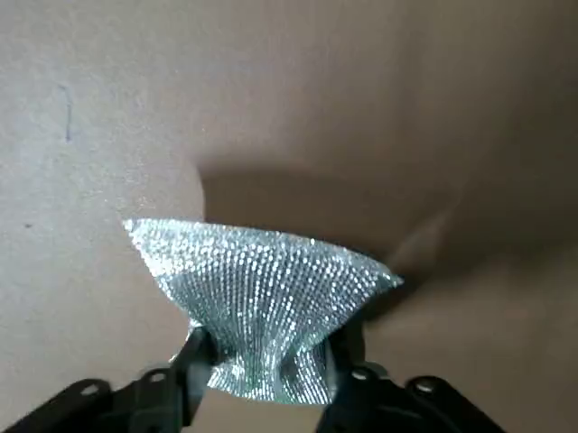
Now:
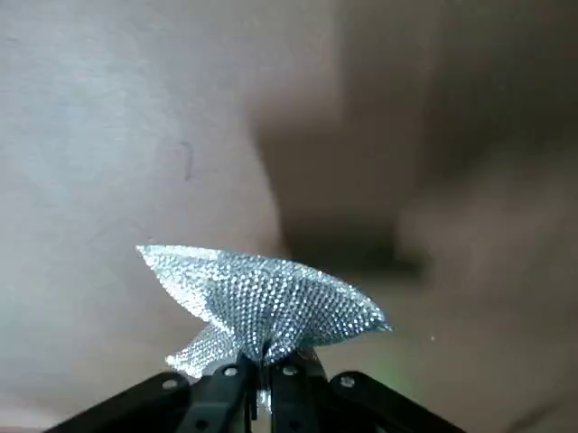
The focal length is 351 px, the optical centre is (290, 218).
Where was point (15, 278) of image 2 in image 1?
out of view
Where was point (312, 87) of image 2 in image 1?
[194, 16]
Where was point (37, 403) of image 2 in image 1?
out of view
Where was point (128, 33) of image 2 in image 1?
out of view
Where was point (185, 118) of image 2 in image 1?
[47, 54]
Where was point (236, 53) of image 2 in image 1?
out of view
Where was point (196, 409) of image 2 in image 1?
on the gripper
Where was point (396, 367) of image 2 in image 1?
out of view
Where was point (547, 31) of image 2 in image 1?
out of view
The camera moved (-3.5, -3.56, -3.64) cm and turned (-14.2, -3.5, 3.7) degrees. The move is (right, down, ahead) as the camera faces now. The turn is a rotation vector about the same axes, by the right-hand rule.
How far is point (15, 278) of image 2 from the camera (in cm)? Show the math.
Same point in image 1: out of view, so can't triangulate
Depth ≈ 24.7 cm
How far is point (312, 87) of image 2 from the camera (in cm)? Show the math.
Same point in image 1: (194, 16)
Lens distortion: small
With the camera's turn undone = (194, 16) rotated by (14.2, 3.5, -3.7) degrees = (182, -109)
Shift in y = -109 − 87 = -196 px
Pixels from centre = -109 − 218 = -327 px
Depth = (focal length × move down − pixels from centre × move ahead) ÷ shift = (351 × (-3.56) − (-327) × (-3.64)) ÷ (-196) = (-1249.56 − 1190.28) ÷ (-196) = -2439.84 ÷ (-196) = 12.4 cm
